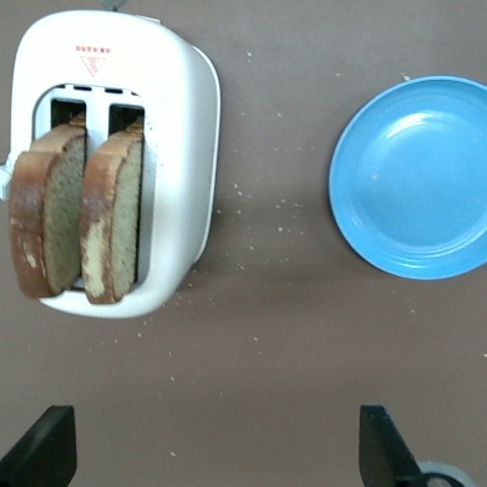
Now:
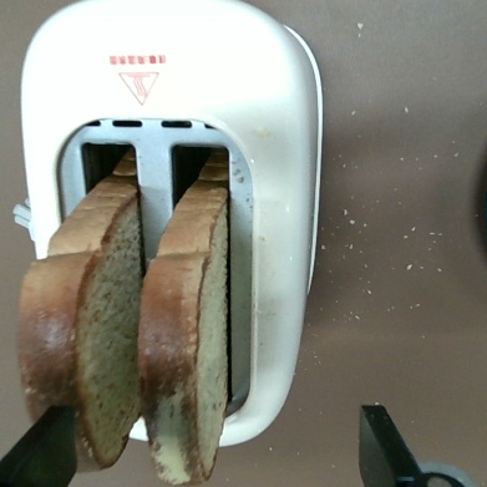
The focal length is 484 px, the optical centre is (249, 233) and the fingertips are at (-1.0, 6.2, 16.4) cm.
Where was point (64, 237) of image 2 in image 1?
[39, 143]
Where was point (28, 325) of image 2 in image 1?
[16, 184]
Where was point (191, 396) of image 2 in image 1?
[108, 224]
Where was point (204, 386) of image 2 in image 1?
[117, 237]
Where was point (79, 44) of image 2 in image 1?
[56, 36]
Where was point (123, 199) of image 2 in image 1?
[76, 133]
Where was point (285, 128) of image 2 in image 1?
[179, 98]
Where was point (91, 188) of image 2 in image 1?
[55, 127]
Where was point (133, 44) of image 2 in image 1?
[91, 40]
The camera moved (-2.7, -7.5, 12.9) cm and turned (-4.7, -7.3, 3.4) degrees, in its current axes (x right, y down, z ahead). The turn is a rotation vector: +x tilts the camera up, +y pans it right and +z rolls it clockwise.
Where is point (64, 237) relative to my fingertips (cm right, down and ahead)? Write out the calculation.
Match in image 1: (39, 143)
Lens distortion: small
Corrected for the turn = (39, 143) rotated by (4.7, 7.3, -3.4) degrees = (100, 117)
Parallax in y = 117 − 237 = -120 px
Pixels from centre = 117 − 233 = -116 px
Depth = (focal length × move down − pixels from centre × move ahead) / parallax = (484 × (-7.5) − (-116) × 12.9) / (-120) = (-3630 − (-1496.4)) / (-120) = -2133.6 / (-120) = 17.8 cm
Right of the camera = (x − centre x) × depth / focal length = (64 − 249) × 17.8 / 484 = -6.8 cm
Down from the camera = (y − centre y) × depth / focal length = (237 − 233) × 17.8 / 484 = 0.1 cm
Offset = (right, down, depth) − fingertips = (-6.8, 0.1, 17.8) − (-1.0, 6.2, 16.4) = (-5.8, -6.1, 1.4) cm
Would closing now pinch that exact spot? no
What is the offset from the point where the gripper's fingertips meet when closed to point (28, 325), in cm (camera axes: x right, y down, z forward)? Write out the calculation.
Match in image 1: (16, 184)
Lens distortion: small
Corrected for the turn = (16, 184) rotated by (4.7, 7.3, -3.4) degrees = (83, 159)
Parallax in y = 159 − 325 = -166 px
Pixels from centre = 159 − 233 = -74 px
Depth = (focal length × move down − pixels from centre × move ahead) / parallax = (484 × (-7.5) − (-74) × 12.9) / (-166) = (-3630 − (-954.6)) / (-166) = -2675.4 / (-166) = 16.1 cm
Right of the camera = (x − centre x) × depth / focal length = (28 − 249) × 16.1 / 484 = -7.4 cm
Down from the camera = (y − centre y) × depth / focal length = (325 − 233) × 16.1 / 484 = 3.1 cm
Offset = (right, down, depth) − fingertips = (-7.4, 3.1, 16.1) − (-1.0, 6.2, 16.4) = (-6.4, -3.1, -0.3) cm
Would closing now pinch that exact spot? no
